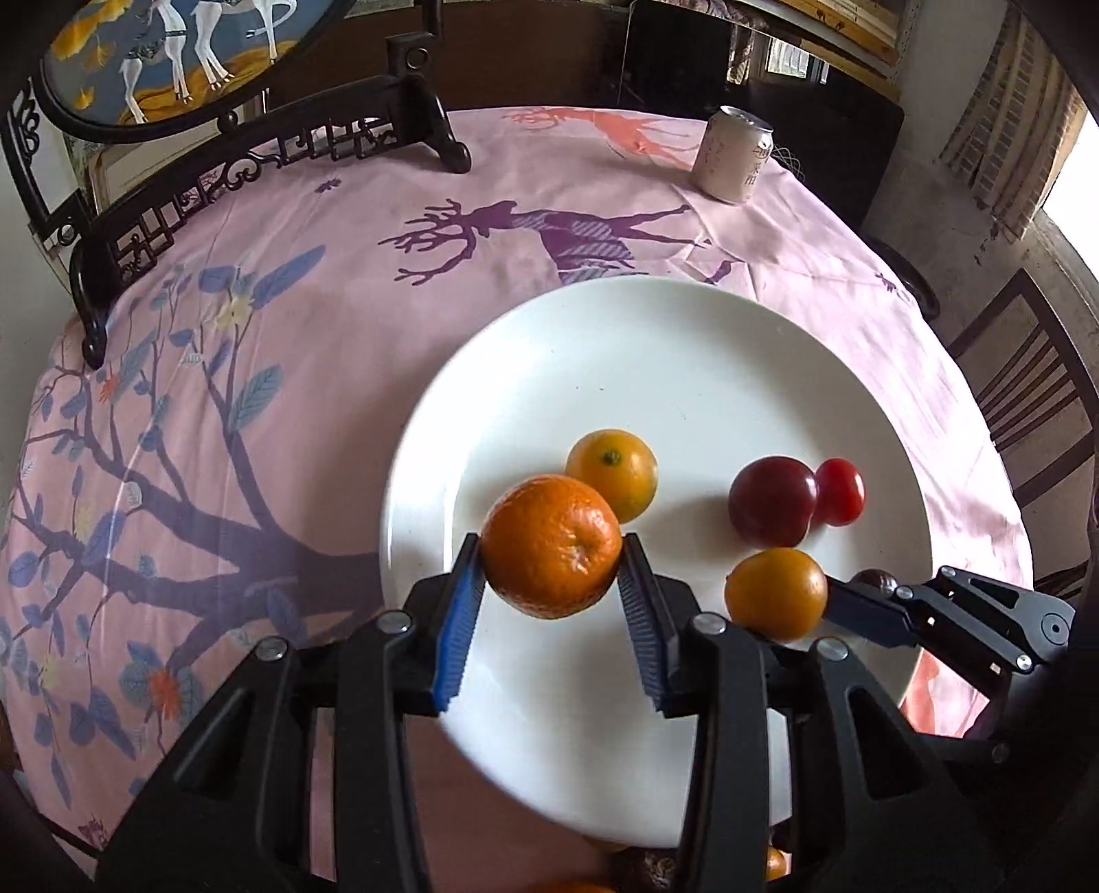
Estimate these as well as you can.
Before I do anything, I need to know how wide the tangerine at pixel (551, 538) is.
~37mm
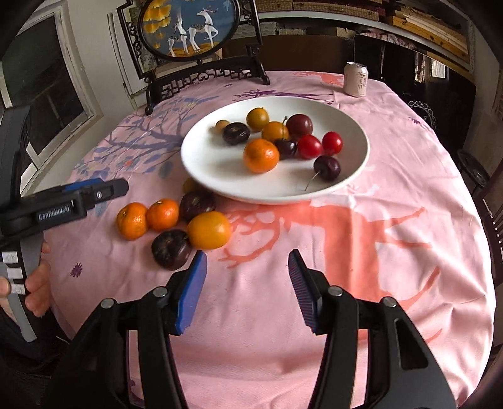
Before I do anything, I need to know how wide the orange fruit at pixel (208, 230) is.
~39mm
